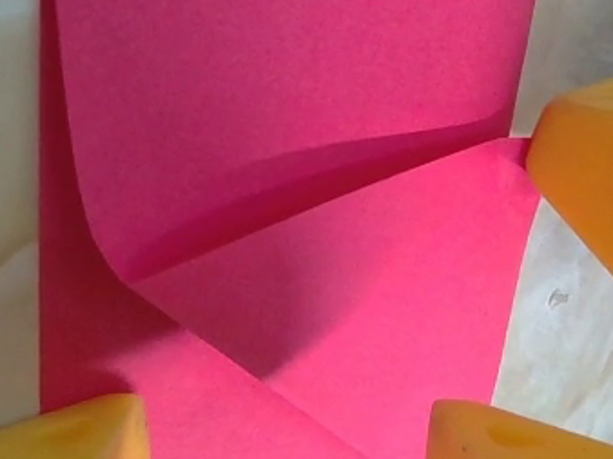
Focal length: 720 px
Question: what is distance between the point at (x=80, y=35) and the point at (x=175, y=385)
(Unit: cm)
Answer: 5.0 centimeters.

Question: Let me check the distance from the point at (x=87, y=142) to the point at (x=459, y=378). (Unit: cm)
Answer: 11.2 centimeters.

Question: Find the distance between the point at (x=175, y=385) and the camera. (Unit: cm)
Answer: 9.9 centimeters.

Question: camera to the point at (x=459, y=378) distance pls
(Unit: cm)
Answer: 16.2 centimeters.

